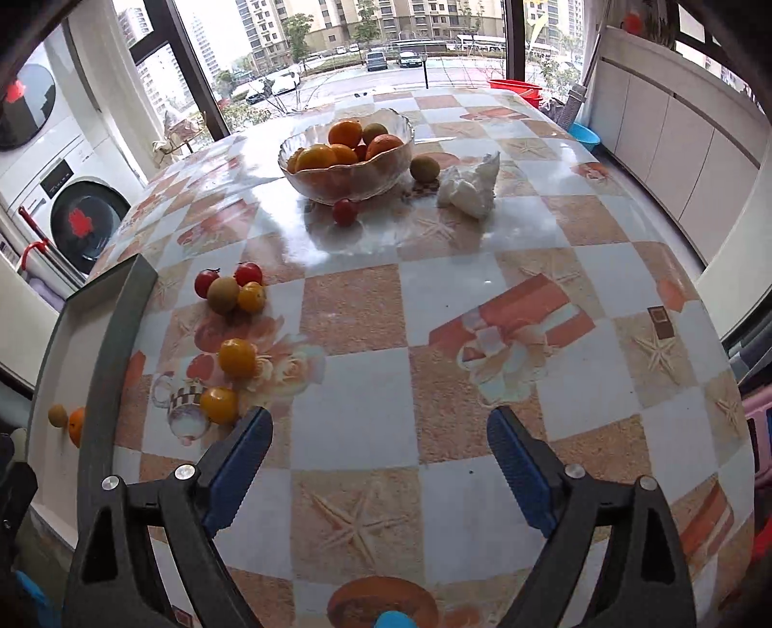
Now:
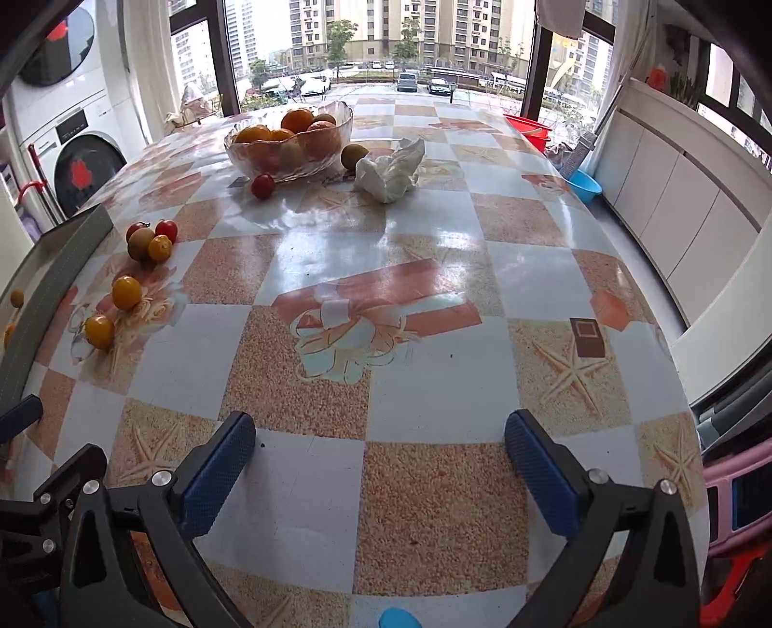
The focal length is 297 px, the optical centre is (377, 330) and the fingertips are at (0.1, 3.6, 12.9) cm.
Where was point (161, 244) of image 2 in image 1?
[256, 293]
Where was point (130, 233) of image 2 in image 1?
[204, 285]
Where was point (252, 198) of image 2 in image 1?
[332, 226]
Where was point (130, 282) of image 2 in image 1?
[238, 344]
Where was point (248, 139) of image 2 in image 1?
[310, 165]
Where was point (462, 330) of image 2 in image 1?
[585, 336]
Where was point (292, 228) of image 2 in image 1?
[401, 256]
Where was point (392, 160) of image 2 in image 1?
[475, 174]
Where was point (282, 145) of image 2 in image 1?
[356, 168]
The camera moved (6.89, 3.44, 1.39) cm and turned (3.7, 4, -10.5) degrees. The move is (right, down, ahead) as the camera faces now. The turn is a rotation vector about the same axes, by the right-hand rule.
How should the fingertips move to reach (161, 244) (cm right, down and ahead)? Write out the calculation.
Same point in image 1: (256, 293)
Lens distortion: too large to triangulate
Depth by eye ~ 16.9 cm
Right of the camera ~ -15.9 cm
Down from the camera ~ -6.3 cm
Offset = (right, down, depth) - fingertips = (-15.9, -6.3, 16.9) - (0.1, 3.6, 12.9) = (-16.0, -9.9, 4.0) cm
Is that point where the fingertips would close? no
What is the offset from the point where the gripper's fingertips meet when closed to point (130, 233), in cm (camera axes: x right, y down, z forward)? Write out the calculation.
Same point in image 1: (204, 285)
Lens distortion: too large to triangulate
Depth by eye ~ 17.9 cm
Right of the camera ~ -21.3 cm
Down from the camera ~ -8.3 cm
Offset = (right, down, depth) - fingertips = (-21.3, -8.3, 17.9) - (0.1, 3.6, 12.9) = (-21.4, -11.9, 5.0) cm
Is that point where the fingertips would close? no
